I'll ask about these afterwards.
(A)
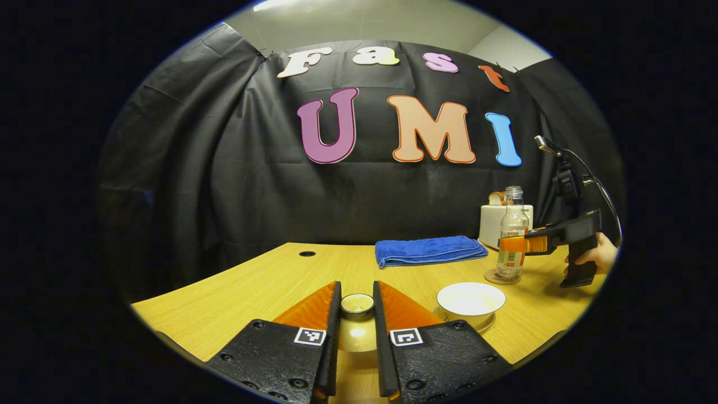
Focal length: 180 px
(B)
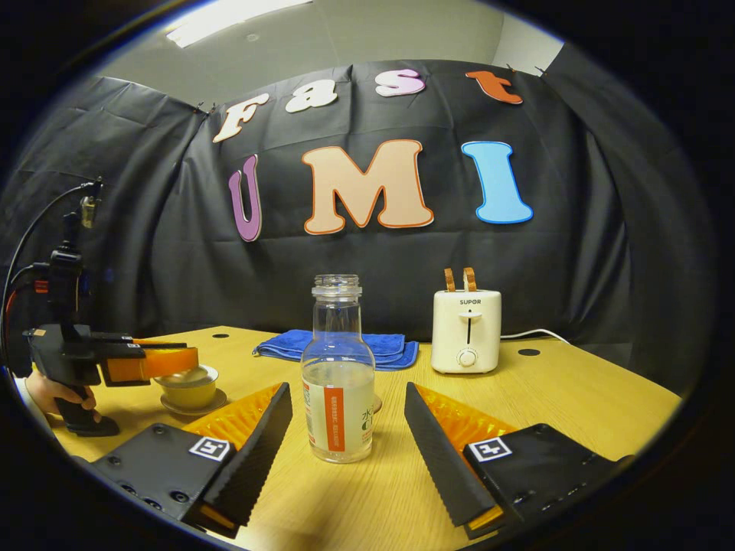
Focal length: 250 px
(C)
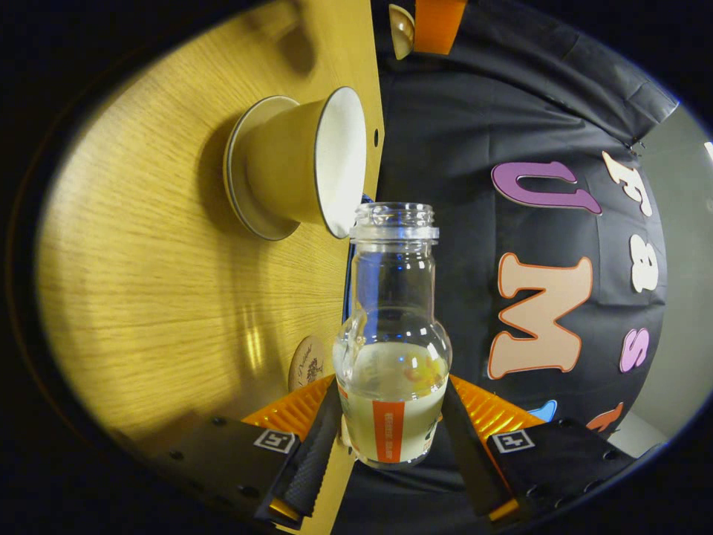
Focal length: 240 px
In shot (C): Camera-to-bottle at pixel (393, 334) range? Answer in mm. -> 88 mm
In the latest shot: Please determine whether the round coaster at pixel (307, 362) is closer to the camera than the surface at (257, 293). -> no
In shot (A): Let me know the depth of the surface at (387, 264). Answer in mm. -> 440 mm
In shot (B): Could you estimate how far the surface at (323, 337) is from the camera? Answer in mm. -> 168 mm
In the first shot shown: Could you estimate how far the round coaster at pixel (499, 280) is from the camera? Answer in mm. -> 246 mm
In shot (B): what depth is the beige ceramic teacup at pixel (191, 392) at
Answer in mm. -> 188 mm
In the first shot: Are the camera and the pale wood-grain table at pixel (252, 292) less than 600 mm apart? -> yes
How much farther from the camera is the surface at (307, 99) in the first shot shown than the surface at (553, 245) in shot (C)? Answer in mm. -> 160 mm
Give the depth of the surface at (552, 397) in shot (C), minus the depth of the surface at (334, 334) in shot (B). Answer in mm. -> 213 mm
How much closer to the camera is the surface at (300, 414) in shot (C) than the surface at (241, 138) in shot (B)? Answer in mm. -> 654 mm
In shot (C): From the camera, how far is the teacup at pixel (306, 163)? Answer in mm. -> 80 mm
